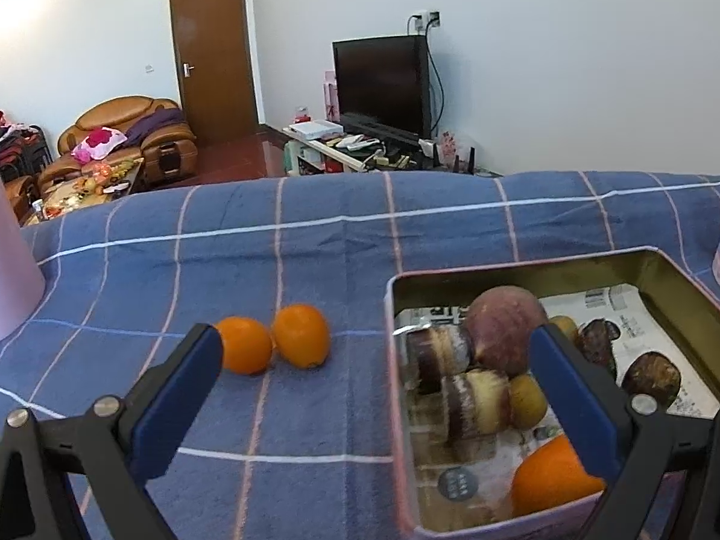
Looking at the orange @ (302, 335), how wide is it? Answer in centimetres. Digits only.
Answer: 3.3
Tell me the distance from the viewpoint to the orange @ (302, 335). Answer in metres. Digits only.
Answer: 0.200
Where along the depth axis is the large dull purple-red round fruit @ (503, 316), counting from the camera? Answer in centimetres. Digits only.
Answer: 17.3
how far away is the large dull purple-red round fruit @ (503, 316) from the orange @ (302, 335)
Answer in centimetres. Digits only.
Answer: 11.0
